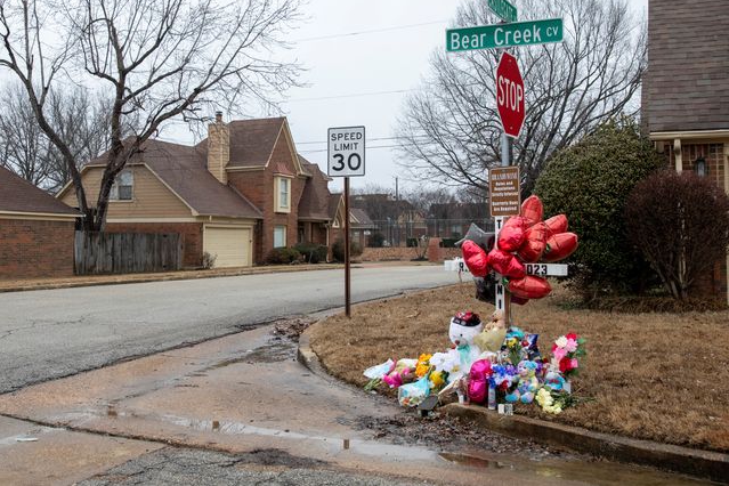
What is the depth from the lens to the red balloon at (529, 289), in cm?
642.4
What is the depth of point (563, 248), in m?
6.605
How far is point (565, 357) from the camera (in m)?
6.176
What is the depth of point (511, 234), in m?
6.371
